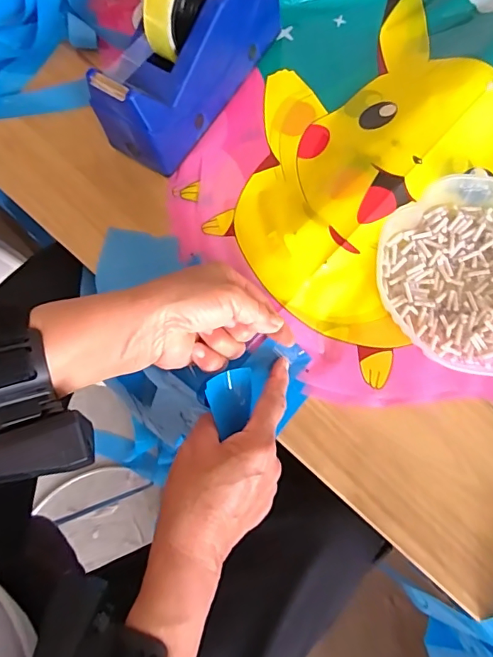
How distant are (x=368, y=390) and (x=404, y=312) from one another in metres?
0.071

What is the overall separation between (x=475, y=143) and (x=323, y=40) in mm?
198

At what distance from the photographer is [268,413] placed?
339mm

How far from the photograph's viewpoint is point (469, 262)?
1.244 feet

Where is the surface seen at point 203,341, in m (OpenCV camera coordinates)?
(-0.030, 0.008, 0.347)

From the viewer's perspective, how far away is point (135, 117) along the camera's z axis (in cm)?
36.3

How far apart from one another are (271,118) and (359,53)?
4.92 inches

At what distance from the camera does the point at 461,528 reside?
355 mm

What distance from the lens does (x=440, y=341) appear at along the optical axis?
0.371 meters

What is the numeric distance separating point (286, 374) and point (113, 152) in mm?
271

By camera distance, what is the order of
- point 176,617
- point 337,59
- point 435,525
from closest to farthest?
point 176,617, point 435,525, point 337,59

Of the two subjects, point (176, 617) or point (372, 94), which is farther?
point (372, 94)

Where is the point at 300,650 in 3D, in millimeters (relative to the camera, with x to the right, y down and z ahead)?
(43, 241, 372)

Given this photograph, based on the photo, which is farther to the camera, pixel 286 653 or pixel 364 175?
pixel 364 175

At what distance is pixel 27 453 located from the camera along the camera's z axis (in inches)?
11.09

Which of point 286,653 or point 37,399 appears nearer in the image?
point 37,399

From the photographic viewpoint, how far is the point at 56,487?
2.937 feet

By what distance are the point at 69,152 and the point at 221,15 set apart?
19.6 cm

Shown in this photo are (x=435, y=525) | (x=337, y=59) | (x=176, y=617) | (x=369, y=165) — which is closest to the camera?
(x=176, y=617)

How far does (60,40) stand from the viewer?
18.84 inches

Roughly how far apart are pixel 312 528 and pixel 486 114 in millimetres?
387

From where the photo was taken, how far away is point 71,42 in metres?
0.470

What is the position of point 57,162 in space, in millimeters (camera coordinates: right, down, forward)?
(-182, -164, 459)
